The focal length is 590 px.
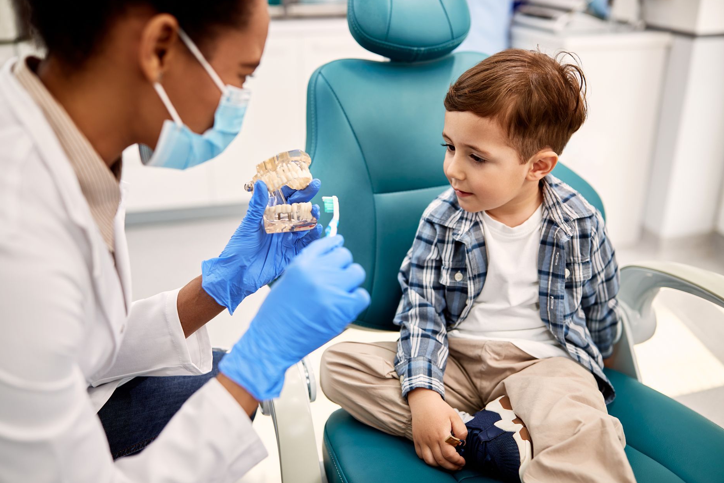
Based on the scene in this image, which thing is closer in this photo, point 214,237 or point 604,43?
point 604,43

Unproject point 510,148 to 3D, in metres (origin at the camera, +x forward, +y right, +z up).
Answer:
(1.13, 0.28, 0.18)

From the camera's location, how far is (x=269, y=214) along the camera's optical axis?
1.07 metres

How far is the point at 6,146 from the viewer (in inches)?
27.7

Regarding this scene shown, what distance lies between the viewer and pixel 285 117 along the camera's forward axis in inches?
114

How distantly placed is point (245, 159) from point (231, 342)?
1.06 meters

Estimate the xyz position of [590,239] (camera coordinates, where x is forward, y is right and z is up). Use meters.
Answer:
(1.20, 0.46, 0.00)

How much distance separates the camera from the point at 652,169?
2662 millimetres

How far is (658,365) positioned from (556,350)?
1.07m

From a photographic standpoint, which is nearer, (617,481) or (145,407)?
(617,481)

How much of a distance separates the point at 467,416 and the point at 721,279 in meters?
0.56

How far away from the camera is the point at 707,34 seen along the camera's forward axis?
7.61 ft

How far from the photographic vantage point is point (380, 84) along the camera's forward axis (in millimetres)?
1318

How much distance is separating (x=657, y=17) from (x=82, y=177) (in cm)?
251

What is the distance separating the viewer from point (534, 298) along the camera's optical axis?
1.21m

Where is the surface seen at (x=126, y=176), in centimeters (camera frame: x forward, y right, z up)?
(284, -112, 31)

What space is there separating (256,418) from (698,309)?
1690mm

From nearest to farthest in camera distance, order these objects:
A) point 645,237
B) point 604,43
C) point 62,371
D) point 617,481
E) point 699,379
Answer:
point 62,371
point 617,481
point 699,379
point 604,43
point 645,237

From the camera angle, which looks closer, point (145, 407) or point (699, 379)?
point (145, 407)

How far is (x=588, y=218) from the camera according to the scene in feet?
3.99

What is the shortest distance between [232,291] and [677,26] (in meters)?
2.19

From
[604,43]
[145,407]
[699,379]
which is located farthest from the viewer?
[604,43]

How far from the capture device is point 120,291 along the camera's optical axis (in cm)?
88
